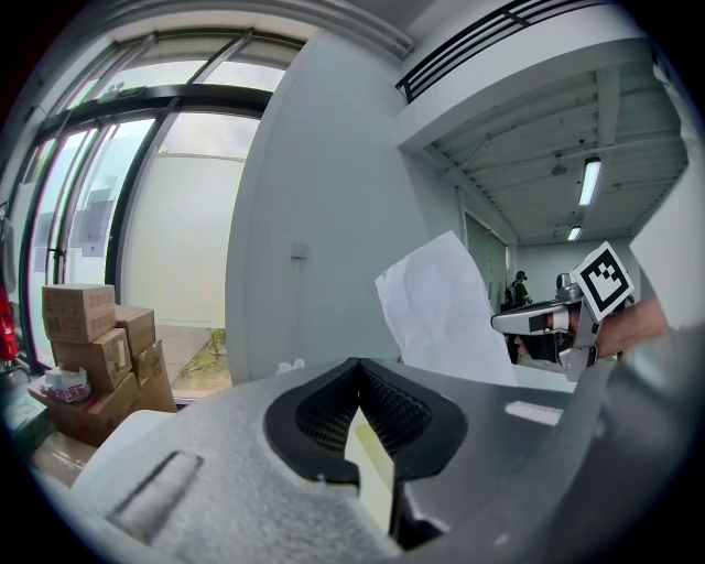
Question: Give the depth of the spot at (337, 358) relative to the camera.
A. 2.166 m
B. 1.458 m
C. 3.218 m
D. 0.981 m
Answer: D. 0.981 m

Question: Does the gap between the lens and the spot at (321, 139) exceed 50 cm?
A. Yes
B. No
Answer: A. Yes

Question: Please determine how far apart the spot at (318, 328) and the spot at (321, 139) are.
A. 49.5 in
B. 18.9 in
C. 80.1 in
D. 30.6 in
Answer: A. 49.5 in

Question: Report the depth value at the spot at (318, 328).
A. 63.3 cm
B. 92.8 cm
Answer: B. 92.8 cm

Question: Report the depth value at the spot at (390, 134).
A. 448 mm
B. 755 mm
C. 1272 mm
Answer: C. 1272 mm

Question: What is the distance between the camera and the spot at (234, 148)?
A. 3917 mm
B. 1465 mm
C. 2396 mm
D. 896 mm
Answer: D. 896 mm

